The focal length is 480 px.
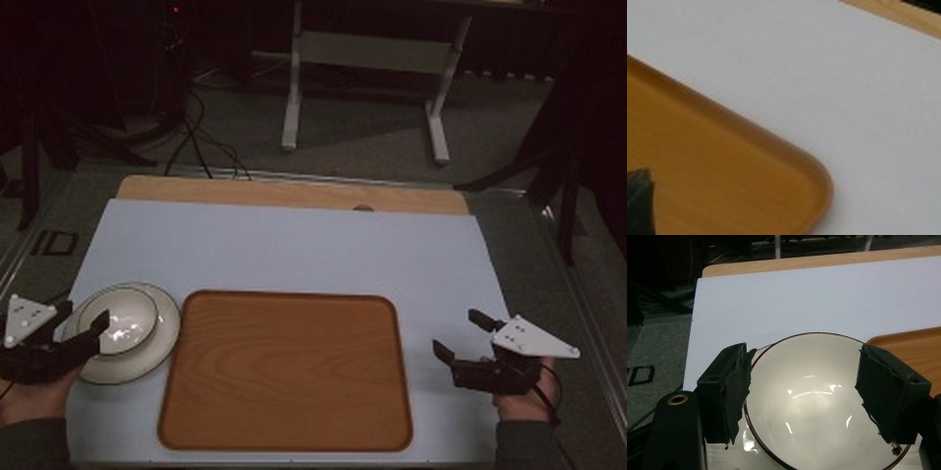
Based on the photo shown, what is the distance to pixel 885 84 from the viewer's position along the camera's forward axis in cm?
37.1

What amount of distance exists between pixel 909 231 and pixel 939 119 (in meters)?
0.115

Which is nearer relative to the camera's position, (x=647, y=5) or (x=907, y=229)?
(x=907, y=229)

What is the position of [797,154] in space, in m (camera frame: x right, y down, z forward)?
(0.008, 0.022, 0.277)

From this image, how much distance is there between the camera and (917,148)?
0.310 m

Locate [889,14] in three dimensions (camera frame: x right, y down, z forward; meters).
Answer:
(0.108, -0.105, 0.504)

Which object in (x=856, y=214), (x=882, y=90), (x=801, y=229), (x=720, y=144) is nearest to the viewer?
(x=801, y=229)

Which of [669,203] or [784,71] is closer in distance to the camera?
[669,203]

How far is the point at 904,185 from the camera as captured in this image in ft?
0.918

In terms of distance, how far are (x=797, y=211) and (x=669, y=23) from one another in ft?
0.791

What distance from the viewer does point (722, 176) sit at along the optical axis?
0.884 feet

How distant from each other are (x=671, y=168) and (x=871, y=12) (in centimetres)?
31.0

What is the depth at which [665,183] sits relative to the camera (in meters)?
0.263

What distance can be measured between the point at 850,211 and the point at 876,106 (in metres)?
0.109

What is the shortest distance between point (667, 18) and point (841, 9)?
16.4 centimetres

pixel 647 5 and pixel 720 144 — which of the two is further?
pixel 647 5

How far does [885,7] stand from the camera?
516mm

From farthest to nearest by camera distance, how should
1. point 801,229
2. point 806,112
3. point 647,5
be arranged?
1. point 647,5
2. point 806,112
3. point 801,229

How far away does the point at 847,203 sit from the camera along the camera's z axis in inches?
10.43

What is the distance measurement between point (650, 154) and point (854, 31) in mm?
233

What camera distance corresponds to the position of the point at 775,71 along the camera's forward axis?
1.226 feet

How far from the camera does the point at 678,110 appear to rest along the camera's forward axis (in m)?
0.317

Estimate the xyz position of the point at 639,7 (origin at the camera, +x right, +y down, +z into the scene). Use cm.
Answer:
(-13.0, -9.7, 44.4)
